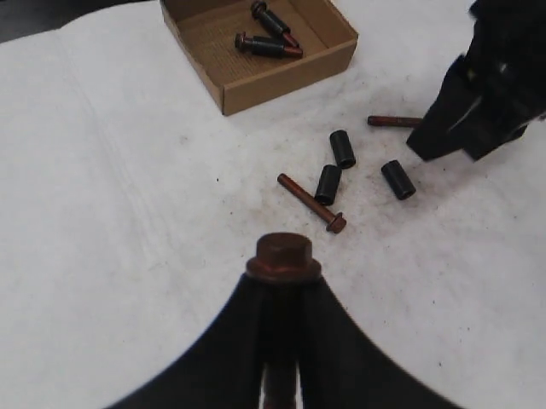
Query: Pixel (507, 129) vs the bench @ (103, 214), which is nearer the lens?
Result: Pixel (507, 129).
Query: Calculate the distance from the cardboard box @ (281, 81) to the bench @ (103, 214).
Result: I'd say 0.206 meters.
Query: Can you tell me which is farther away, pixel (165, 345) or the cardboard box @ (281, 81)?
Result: That's the cardboard box @ (281, 81).
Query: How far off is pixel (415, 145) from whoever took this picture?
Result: I'd estimate 0.294 meters.
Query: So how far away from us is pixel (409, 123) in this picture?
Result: That's 0.420 meters.
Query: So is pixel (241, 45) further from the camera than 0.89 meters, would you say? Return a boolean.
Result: false
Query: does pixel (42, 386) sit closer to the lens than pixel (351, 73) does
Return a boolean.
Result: true
